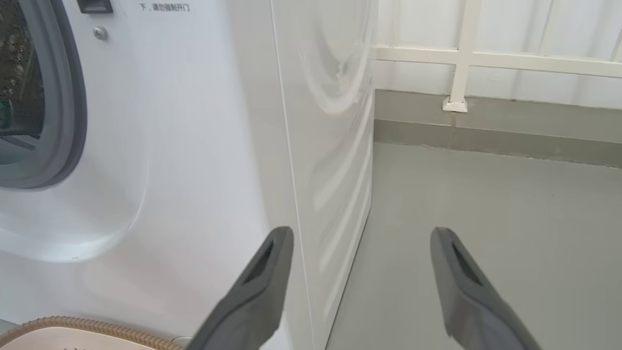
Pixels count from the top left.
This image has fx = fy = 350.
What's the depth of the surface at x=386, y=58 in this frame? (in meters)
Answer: 0.926 meters
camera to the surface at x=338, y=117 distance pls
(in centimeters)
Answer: 38.1 centimeters
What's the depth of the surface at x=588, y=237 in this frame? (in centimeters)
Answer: 61.5 centimeters
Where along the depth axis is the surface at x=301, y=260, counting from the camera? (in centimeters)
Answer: 32.0 centimeters
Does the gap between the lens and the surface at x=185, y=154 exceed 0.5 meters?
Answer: no
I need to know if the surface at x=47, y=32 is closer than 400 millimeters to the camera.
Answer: yes
